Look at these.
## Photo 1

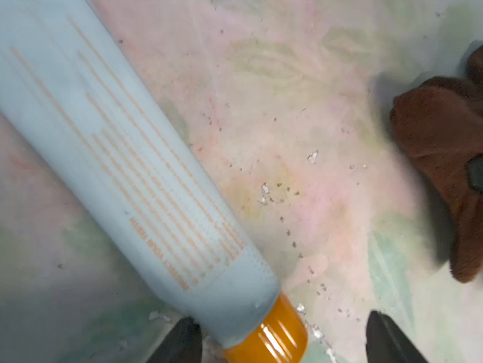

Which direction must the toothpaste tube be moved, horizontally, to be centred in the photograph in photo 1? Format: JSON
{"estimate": "right"}
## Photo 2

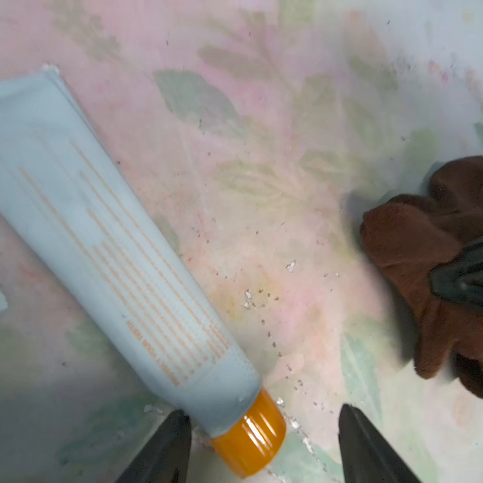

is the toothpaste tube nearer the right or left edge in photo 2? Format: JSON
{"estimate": "left"}
